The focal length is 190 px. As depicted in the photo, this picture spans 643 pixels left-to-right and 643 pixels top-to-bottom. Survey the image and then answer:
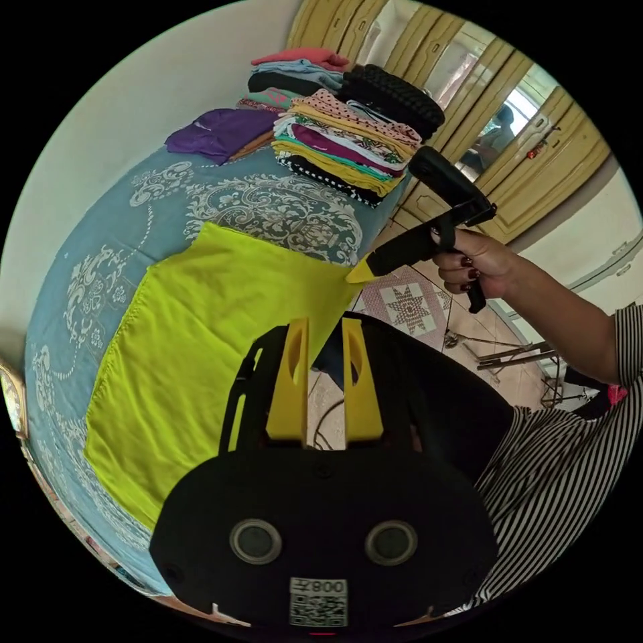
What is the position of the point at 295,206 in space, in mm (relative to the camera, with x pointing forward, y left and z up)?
(627, 107, 457)

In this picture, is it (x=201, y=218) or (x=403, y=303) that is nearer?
(x=201, y=218)

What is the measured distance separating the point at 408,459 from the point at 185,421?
508 mm

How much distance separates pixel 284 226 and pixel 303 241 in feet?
0.309

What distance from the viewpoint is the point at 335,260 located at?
0.582 meters

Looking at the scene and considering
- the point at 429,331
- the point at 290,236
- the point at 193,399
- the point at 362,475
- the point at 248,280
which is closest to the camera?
the point at 362,475

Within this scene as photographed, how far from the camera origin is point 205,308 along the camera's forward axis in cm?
43.3

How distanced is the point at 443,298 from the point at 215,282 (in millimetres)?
2073

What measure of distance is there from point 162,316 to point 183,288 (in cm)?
10.1

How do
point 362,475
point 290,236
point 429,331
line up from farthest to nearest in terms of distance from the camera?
point 429,331 → point 290,236 → point 362,475

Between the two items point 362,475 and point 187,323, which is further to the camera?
point 187,323

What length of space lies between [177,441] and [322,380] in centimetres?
108.8

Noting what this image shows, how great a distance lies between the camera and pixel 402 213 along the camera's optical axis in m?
1.842

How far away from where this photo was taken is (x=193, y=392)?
1.235ft

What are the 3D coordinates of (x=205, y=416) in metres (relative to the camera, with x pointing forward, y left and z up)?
(0.364, 0.278, -0.214)

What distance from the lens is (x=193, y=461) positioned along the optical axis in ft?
1.049

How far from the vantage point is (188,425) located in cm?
34.7

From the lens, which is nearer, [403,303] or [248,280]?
[248,280]

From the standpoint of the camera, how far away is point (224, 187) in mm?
596

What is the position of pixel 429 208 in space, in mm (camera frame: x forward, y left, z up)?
(1634, -1167, 1300)

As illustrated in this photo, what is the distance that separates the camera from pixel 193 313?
423 millimetres

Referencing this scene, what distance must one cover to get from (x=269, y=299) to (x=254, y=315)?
57mm

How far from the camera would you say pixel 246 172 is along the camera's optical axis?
0.643 meters
